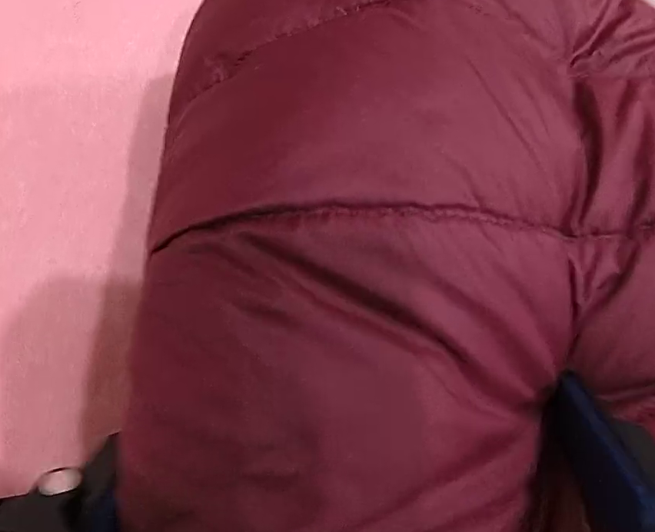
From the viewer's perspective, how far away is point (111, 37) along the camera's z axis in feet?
0.626

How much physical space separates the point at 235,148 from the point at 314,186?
0.020 m

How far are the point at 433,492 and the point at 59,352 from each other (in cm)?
10.9

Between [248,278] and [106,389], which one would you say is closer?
[248,278]

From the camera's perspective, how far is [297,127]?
87mm

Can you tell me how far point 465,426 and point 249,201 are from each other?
0.182 feet

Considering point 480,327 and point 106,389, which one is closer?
point 480,327

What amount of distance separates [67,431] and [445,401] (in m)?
0.100

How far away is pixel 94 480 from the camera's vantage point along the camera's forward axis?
7.7 cm

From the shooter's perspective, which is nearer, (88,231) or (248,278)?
(248,278)

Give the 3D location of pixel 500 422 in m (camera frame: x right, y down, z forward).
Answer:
(0.033, 0.031, 0.084)

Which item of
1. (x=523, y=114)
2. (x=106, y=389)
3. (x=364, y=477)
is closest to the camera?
(x=364, y=477)

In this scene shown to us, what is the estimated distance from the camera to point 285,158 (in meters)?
0.085

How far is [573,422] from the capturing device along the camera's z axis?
0.088 metres

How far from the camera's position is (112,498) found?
74mm

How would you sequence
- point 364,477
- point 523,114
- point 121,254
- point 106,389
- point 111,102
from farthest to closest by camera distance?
1. point 111,102
2. point 121,254
3. point 106,389
4. point 523,114
5. point 364,477

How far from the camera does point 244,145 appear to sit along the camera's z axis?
0.089m

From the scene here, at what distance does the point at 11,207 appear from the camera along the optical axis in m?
0.141

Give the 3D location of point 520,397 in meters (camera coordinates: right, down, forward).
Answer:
(0.038, 0.027, 0.087)

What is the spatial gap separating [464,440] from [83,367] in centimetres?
10.4

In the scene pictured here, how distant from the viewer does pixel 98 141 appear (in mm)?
163

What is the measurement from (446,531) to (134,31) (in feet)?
0.760

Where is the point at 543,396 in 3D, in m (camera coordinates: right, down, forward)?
(0.047, 0.029, 0.093)
